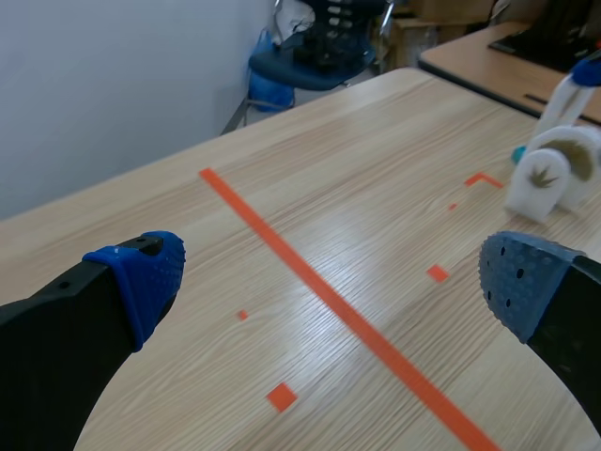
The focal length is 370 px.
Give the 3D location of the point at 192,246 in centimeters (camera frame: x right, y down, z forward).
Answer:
(-13.0, 1.6, 43.0)

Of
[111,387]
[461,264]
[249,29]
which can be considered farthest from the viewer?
[249,29]

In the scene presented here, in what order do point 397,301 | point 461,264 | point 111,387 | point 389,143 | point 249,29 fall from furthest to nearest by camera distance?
point 249,29
point 389,143
point 461,264
point 397,301
point 111,387

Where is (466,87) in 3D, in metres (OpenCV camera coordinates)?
(0.332, -0.296, 0.748)

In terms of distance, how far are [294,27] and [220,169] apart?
1.442m

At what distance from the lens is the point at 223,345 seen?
0.347m

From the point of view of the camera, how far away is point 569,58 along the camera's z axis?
32.28 inches

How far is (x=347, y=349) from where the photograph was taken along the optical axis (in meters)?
0.347

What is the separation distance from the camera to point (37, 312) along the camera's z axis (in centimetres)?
6.3

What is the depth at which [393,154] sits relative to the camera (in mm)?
564

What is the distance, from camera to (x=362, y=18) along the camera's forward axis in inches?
60.70

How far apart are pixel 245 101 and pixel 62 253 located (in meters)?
1.686

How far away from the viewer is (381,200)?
492 mm

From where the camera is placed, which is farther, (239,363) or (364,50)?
(364,50)

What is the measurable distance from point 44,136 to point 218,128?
947mm

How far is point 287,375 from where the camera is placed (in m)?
0.329

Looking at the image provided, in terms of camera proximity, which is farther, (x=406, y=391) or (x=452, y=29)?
(x=452, y=29)

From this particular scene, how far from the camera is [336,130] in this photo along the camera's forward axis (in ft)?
1.991

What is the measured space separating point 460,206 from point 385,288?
18.0 centimetres

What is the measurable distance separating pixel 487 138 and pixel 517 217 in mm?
186

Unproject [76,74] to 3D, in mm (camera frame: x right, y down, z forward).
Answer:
(-535, -373, 861)

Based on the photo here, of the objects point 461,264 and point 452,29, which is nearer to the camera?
point 461,264

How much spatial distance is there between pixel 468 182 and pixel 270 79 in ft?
3.953
